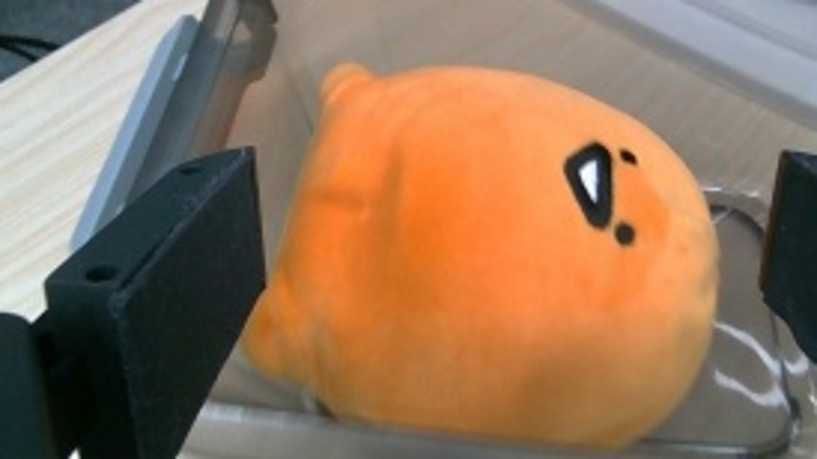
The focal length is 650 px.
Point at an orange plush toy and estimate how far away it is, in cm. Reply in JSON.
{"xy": [484, 308], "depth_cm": 16.4}
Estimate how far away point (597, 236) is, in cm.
16.9
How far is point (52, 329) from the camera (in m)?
0.064
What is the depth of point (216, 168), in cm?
9.0
